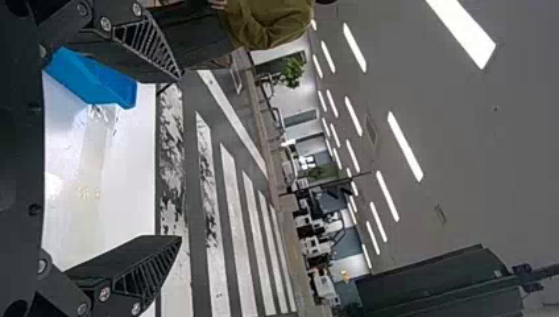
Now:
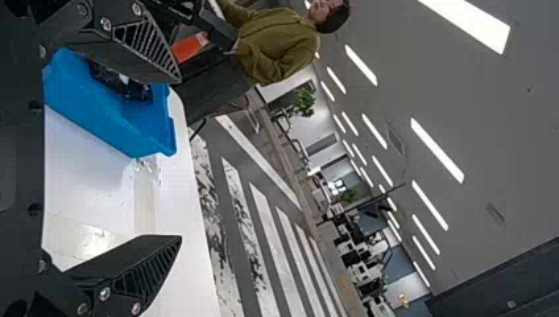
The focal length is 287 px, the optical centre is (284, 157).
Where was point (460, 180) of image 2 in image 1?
[419, 179]
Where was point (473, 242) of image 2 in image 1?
[417, 236]
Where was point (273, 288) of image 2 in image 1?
[224, 247]
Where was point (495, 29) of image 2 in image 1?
[482, 44]
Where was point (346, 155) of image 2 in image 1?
[322, 133]
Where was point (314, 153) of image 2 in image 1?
[292, 125]
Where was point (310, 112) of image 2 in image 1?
[295, 84]
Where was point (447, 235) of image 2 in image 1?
[396, 226]
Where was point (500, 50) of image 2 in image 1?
[481, 65]
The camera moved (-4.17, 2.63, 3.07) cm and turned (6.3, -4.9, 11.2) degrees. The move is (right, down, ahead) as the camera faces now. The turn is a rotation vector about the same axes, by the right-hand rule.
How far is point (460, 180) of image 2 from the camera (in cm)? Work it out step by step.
Same point in image 1: (419, 179)
Lens distortion: small
With the camera's turn undone = (419, 179) rotated by (-6.3, 4.9, -11.2) degrees = (457, 182)
Parallax in x = 457 - 460 = -3 px, too small to triangulate
Estimated depth ≈ 423.1 cm
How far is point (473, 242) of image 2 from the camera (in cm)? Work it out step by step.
Same point in image 1: (417, 236)
Lens distortion: small
With the camera's turn undone = (417, 236) rotated by (-6.3, 4.9, -11.2) degrees = (471, 243)
Parallax in x = 471 - 473 = -2 px, too small to triangulate
Estimated depth ≈ 499.6 cm
